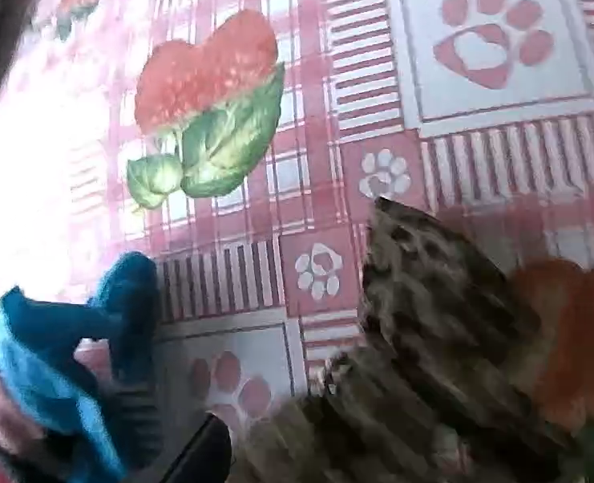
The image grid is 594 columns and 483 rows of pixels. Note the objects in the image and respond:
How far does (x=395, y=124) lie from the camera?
6.69 inches

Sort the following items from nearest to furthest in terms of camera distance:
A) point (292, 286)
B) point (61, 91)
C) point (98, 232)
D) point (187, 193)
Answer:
point (292, 286) → point (187, 193) → point (98, 232) → point (61, 91)

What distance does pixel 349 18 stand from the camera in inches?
7.24

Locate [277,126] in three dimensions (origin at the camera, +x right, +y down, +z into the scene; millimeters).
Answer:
(-9, -44, 189)

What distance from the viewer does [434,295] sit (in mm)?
133

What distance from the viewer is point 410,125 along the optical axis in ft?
0.550

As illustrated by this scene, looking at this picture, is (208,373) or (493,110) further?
(208,373)

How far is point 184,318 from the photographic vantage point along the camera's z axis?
19.6 centimetres

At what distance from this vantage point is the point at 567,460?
131 millimetres

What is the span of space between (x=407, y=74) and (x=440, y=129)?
26 mm

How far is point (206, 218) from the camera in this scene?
0.647ft

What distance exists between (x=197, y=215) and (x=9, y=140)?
17.1 centimetres

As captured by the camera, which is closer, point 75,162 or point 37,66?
point 75,162

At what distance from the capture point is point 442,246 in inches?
5.35

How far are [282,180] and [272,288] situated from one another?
4.0cm

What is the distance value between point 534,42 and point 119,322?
183 mm

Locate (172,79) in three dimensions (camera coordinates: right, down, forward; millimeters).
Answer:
(-60, -73, 216)
